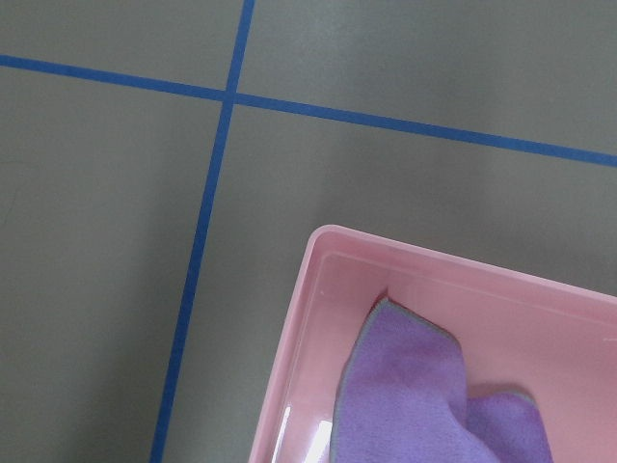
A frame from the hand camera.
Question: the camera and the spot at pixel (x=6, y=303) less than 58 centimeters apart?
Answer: Yes.

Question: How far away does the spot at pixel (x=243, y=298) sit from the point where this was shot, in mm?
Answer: 378 millimeters.

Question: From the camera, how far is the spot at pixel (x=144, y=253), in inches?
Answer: 15.1 inches.

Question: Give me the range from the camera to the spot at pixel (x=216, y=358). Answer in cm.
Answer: 37.3 centimeters.

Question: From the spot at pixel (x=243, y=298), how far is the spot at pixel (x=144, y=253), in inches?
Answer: 3.7 inches.

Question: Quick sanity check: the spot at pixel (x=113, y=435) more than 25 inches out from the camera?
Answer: No.

